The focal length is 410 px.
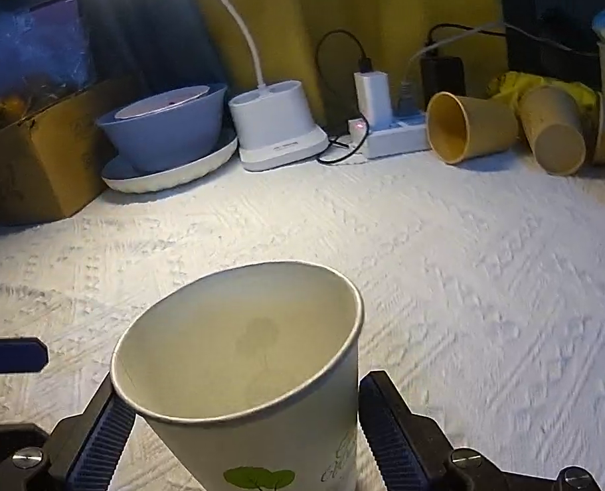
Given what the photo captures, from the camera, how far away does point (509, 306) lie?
22.5 centimetres

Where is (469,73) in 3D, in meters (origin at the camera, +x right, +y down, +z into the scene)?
(0.229, -0.232, 0.481)

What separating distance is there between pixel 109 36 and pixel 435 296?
0.62m

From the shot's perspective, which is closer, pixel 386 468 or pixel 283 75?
pixel 386 468

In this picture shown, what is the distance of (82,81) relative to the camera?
20.42 inches

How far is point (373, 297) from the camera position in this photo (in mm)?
254

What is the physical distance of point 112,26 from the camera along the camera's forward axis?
541mm

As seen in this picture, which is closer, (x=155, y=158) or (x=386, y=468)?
(x=386, y=468)

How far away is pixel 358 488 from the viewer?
0.468ft

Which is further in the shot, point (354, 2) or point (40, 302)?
point (354, 2)

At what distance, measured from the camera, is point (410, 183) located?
0.39 metres

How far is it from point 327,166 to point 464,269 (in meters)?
0.23

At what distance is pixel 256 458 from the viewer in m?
0.09

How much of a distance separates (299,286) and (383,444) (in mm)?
59

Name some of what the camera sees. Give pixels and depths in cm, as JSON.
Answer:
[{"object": "blue-grey bowl", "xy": [164, 127], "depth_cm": 44.2}, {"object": "white textured tablecloth", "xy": [486, 333], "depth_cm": 21.1}, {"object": "cardboard box", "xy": [21, 167], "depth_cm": 41.3}, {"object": "power strip", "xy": [396, 134], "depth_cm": 44.2}, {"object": "white paper cup", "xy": [254, 386], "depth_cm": 14.2}]

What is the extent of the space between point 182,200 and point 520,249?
345mm

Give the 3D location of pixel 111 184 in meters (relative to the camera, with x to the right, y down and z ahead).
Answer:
(-0.240, -0.082, 0.471)

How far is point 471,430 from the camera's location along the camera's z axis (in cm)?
16.3
